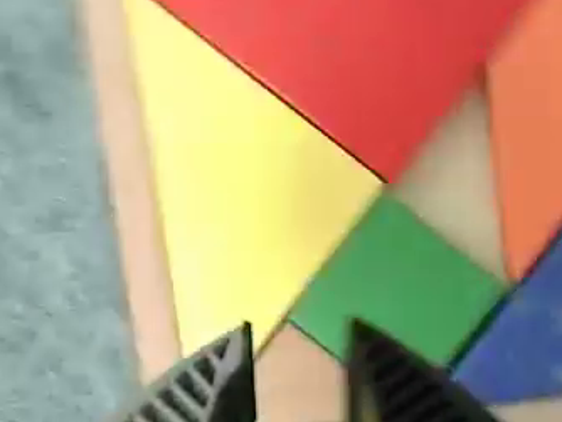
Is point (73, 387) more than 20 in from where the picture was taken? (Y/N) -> N
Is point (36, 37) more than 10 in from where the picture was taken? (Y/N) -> N
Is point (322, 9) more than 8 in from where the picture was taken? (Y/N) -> N
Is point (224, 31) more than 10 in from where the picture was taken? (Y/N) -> N
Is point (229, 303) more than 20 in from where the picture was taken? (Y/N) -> N
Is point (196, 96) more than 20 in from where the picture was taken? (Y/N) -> N
